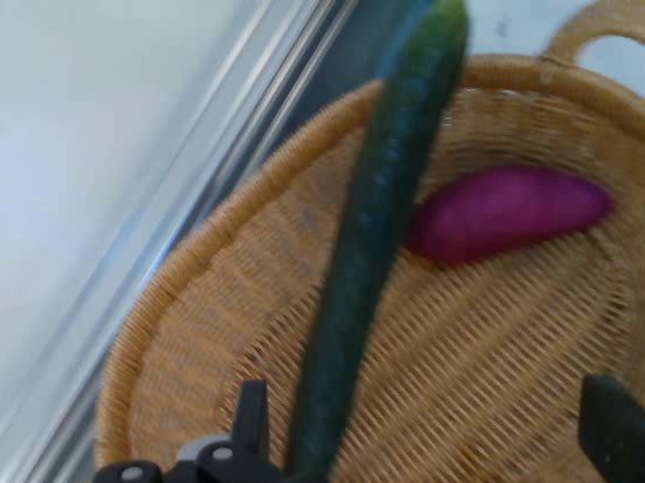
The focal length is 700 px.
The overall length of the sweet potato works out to 10.5 centimetres.
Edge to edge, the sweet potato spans 4.9 centimetres.
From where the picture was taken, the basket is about 43.3 centimetres away.
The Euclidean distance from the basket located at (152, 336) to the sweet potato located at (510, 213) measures 22.3 centimetres.
